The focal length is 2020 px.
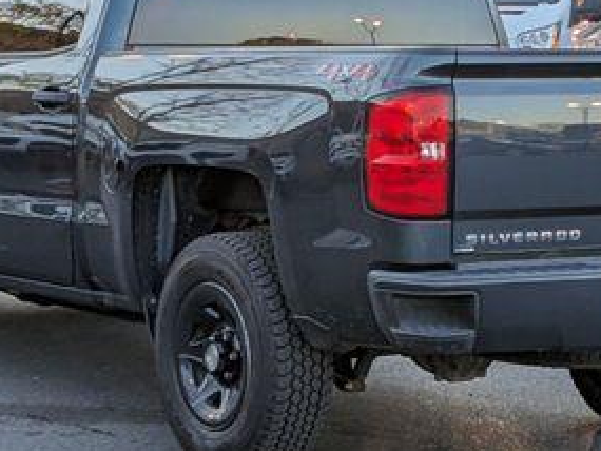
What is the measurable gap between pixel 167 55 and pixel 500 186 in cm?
143

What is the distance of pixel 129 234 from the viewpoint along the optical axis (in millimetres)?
6821

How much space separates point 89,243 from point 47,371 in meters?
1.40

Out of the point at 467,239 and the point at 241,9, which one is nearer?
the point at 467,239

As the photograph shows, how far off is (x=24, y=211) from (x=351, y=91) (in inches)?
79.1

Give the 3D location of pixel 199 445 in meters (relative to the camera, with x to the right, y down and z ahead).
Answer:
(-0.32, 0.70, 6.45)

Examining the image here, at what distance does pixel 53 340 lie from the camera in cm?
903

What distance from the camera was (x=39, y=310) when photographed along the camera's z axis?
9.85 m

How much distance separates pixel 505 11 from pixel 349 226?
14.0m

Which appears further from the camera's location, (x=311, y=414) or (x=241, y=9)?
(x=241, y=9)

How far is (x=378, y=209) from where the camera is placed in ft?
18.7

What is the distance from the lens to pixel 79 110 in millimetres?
7033

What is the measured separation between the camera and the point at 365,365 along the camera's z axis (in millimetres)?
6518

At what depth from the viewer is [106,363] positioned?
8.46 m

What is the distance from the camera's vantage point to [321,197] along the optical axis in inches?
232

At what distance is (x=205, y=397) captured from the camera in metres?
6.54

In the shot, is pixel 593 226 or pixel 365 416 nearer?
pixel 593 226

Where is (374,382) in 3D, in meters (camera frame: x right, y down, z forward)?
(0.30, 0.63, 8.09)

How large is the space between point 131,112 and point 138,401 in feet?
4.66

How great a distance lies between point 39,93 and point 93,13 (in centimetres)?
35

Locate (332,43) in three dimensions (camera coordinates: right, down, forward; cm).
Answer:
(12, -67, 743)
